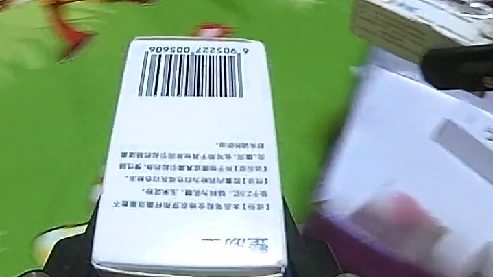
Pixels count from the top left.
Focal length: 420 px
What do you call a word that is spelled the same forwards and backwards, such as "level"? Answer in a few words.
A palindrome.

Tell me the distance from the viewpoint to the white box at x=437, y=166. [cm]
35.6 cm.

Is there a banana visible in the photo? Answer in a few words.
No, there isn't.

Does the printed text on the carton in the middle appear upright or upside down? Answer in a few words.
Upside down.

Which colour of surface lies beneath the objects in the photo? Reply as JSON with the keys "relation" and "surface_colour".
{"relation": "on", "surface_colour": "green"}

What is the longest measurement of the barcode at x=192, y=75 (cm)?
2.6 cm.

